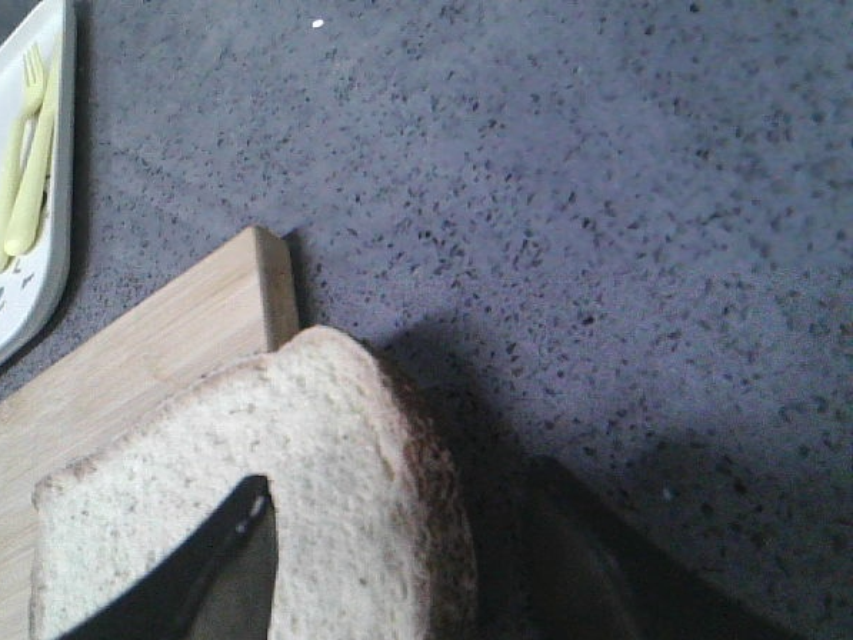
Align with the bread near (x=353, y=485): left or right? left
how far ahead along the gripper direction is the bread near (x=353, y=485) 3.2 cm
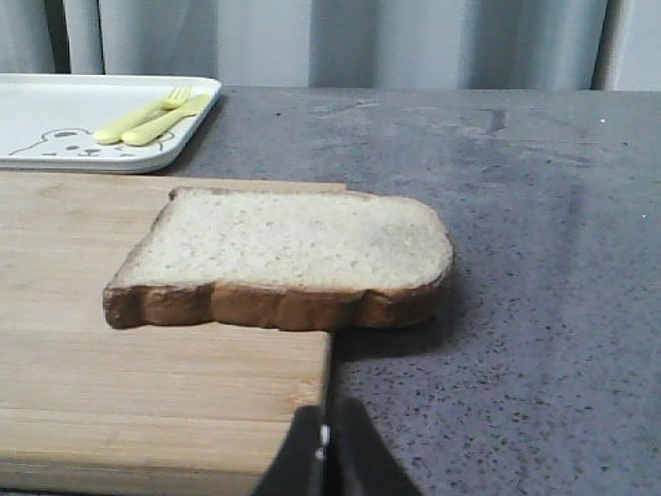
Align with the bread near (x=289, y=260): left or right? left
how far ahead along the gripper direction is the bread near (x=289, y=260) 15.6 cm
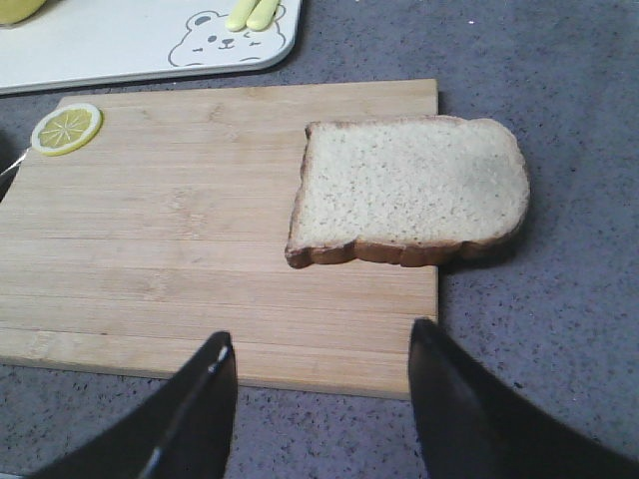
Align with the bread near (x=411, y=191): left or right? right
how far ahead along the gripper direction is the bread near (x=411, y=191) 18.2 cm
